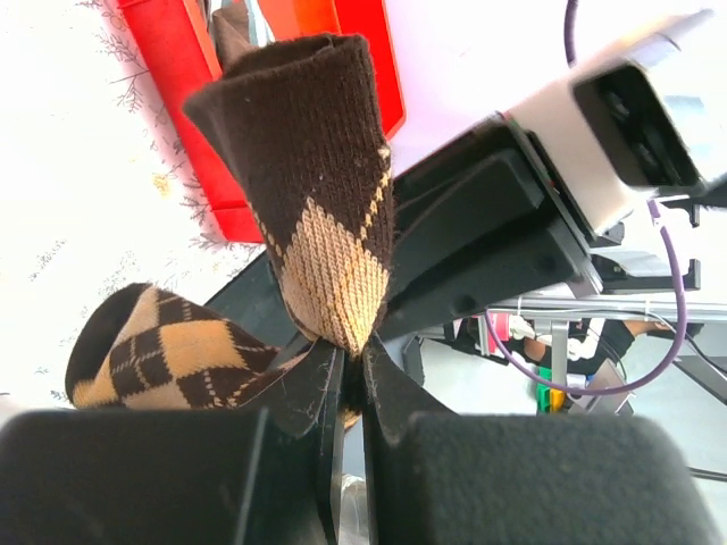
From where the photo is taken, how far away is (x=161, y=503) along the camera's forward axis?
1.19 inches

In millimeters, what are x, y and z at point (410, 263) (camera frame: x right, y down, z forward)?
(22, -5, 175)

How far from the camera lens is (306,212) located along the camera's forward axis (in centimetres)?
10.6

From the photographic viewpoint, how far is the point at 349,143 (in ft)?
0.333

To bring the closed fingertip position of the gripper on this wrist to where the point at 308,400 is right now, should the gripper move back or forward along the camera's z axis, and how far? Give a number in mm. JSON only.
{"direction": "back", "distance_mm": 65}

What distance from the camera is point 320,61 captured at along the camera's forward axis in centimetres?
9.5

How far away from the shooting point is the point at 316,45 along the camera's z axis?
99mm

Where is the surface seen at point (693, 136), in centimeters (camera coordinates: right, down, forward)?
(9.2, -3.8, 12.0)

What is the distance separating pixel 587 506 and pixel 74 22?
1.349 feet

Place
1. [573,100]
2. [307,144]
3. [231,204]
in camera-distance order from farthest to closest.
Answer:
[231,204], [573,100], [307,144]

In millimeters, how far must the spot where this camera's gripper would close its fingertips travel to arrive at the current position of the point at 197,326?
73

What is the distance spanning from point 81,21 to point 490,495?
41.1 cm

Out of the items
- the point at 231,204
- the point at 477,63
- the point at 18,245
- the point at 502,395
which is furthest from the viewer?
the point at 502,395

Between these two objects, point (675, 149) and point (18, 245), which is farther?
point (18, 245)

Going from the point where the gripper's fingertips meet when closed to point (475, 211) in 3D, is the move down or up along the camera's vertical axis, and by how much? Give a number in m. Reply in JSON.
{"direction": "up", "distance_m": 0.041}

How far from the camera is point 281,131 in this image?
0.101 metres

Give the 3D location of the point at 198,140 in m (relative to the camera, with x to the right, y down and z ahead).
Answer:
(-0.138, -0.121, 0.392)

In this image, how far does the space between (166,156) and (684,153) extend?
37.9cm

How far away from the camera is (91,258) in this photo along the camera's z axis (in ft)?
1.079

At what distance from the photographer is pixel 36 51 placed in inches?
11.56

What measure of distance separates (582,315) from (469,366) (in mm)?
1606

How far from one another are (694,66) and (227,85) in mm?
119

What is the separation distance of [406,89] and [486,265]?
2.118 feet

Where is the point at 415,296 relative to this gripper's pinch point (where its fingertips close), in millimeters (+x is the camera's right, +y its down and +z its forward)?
(26, -10, 29)

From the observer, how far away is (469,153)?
0.166m

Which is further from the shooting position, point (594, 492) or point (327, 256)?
point (327, 256)

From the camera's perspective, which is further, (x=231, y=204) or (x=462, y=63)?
(x=462, y=63)
